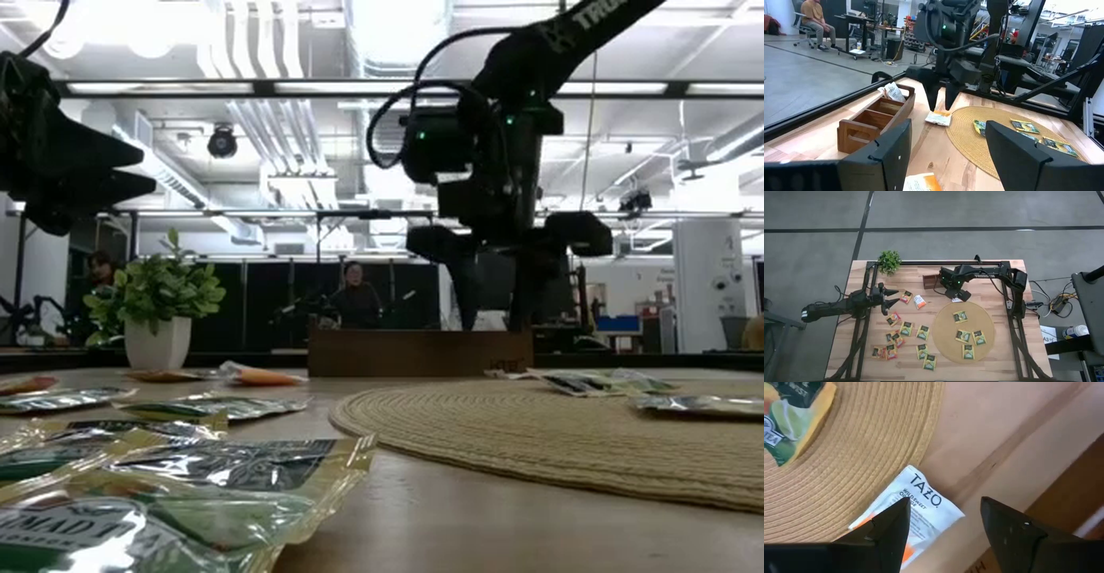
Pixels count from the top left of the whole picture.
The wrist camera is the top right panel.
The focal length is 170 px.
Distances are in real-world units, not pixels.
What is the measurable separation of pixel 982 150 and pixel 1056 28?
4.863 m

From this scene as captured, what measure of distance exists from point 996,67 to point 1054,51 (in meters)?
4.355

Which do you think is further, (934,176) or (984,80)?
(984,80)

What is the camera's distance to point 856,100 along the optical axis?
1.868 feet

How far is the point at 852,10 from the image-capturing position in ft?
12.541

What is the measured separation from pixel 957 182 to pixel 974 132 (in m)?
0.184

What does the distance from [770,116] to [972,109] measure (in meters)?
2.016

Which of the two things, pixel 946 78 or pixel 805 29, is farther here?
pixel 805 29

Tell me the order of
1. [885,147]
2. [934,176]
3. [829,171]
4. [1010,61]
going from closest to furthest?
[829,171] → [885,147] → [934,176] → [1010,61]

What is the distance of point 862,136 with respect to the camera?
0.353 metres

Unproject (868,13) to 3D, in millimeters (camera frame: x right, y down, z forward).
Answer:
(-1530, -1914, 3887)

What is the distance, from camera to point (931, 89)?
403 millimetres

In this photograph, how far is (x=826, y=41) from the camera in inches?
156.91

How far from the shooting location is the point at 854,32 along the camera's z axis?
156.55 inches

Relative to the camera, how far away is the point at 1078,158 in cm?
48.3

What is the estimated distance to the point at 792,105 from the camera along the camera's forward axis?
6.120ft

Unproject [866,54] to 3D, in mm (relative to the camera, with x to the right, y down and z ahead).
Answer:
(-1645, -1011, 4066)

